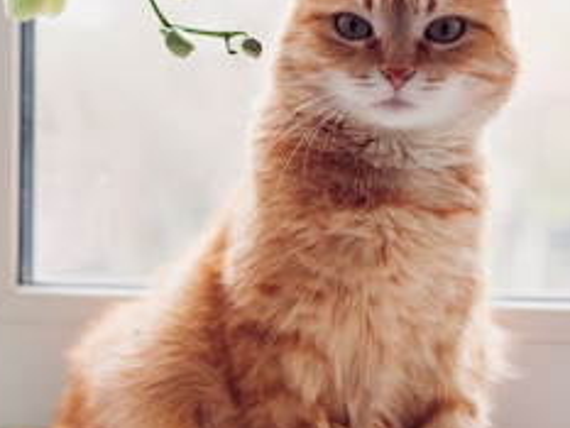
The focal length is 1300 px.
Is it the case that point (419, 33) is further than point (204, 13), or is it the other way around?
point (204, 13)

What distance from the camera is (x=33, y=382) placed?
119 centimetres

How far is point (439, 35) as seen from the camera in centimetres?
100

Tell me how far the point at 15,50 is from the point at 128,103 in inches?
4.8

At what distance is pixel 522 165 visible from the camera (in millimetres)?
1205

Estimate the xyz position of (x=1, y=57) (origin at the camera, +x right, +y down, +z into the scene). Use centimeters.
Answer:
(-26, -14, 117)

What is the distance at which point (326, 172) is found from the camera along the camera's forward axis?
968 mm

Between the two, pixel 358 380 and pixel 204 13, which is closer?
pixel 358 380

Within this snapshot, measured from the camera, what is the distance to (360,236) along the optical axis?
948mm

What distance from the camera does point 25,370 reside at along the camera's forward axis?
3.92 ft

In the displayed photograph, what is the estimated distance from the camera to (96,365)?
1.03 m

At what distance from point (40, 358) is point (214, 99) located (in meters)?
0.29

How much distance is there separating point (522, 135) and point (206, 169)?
0.29m

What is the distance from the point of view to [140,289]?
1207mm

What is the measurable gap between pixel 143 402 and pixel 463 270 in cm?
26

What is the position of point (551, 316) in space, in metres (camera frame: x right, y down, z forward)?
(0.23, 0.09, 1.14)

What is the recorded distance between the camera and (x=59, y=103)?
4.03 feet

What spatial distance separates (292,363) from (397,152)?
0.17 metres

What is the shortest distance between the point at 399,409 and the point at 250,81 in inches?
14.4

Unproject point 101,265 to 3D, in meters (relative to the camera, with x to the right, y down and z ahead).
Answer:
(-0.17, 0.05, 1.24)

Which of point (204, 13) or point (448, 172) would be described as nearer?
point (448, 172)
